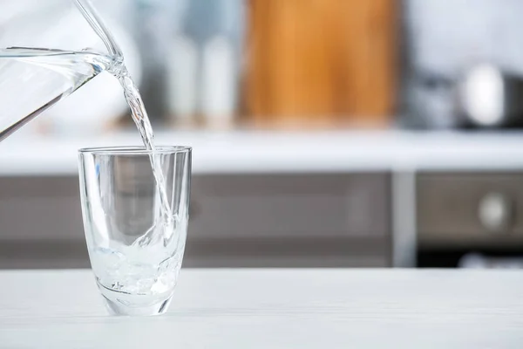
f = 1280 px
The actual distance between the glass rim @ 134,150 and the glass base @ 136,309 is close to 12 cm.
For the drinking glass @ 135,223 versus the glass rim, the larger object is the drinking glass.
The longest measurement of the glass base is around 5 cm.
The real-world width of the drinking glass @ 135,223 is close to 7 cm.
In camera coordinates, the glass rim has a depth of 92 cm.
